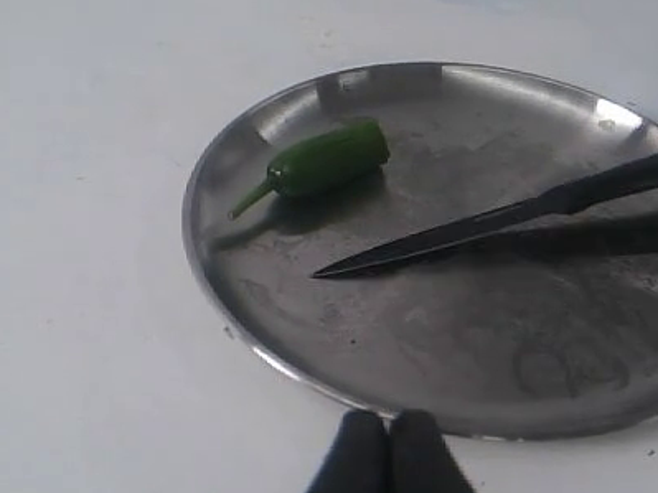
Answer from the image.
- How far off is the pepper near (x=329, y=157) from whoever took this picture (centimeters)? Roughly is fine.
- Depth: 38 cm.
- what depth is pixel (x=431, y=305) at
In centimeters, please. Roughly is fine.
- Somewhere near 33 cm.
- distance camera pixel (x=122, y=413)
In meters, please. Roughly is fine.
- I'd say 0.28 m.
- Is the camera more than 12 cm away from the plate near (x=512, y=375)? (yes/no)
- Yes
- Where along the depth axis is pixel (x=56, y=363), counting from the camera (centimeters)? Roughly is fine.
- Around 30 cm.
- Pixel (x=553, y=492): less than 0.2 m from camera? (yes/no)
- No
